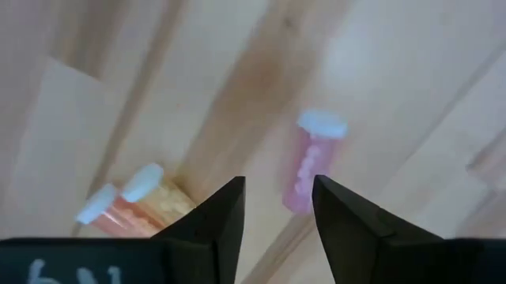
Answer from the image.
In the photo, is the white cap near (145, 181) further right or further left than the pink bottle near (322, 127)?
Left.

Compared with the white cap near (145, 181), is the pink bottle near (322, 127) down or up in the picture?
Up.

